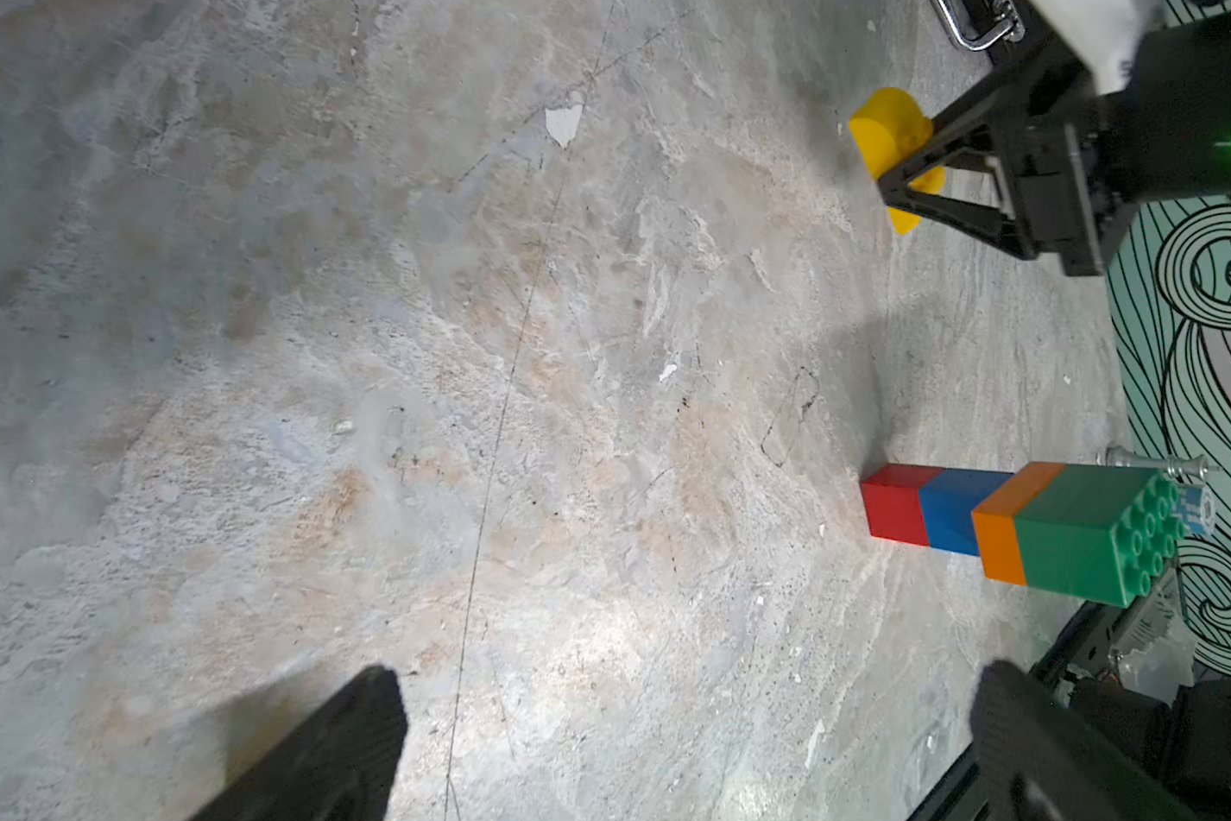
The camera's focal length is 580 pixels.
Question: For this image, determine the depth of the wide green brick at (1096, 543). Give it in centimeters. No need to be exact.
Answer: 24

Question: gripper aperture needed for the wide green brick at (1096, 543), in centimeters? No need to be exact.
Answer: 7

